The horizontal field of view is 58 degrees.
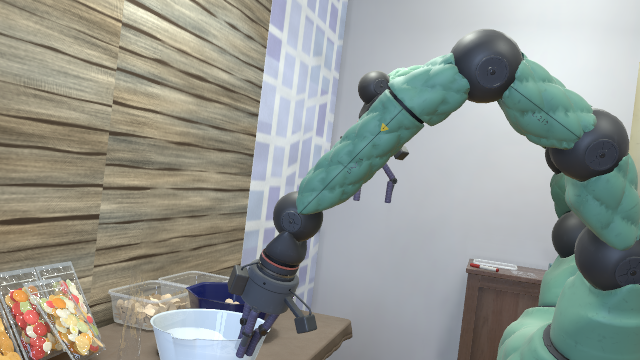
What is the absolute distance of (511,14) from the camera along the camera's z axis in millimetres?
3068

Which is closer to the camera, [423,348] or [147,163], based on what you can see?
[147,163]

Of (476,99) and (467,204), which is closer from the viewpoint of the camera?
(476,99)

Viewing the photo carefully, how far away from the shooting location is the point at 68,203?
4.273 ft

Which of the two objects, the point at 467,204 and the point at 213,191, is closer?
the point at 213,191

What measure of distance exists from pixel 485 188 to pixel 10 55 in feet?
8.156

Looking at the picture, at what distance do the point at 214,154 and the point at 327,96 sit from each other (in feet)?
4.378

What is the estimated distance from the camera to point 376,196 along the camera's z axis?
325.4 centimetres

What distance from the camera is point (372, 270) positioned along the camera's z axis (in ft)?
10.666

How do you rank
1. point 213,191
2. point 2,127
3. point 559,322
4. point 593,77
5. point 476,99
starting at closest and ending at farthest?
point 476,99 → point 559,322 → point 2,127 → point 213,191 → point 593,77

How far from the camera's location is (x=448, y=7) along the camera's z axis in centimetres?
316.3

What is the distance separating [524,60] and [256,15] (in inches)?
59.83

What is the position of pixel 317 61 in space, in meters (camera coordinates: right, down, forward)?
(-0.013, -0.599, 2.928)

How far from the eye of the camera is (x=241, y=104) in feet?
6.891

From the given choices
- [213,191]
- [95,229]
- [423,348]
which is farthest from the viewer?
[423,348]

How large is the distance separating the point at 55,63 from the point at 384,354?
2.517m

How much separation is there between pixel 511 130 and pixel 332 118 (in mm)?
977

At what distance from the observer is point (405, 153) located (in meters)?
1.172

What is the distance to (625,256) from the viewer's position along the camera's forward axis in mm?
827

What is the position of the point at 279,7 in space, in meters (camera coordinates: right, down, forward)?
(-0.166, -0.707, 2.374)

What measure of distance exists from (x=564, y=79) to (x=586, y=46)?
19.5 cm

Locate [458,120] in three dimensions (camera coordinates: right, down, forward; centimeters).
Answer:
(75.0, -32.2, 313.5)

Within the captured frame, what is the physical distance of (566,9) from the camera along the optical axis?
9.814ft
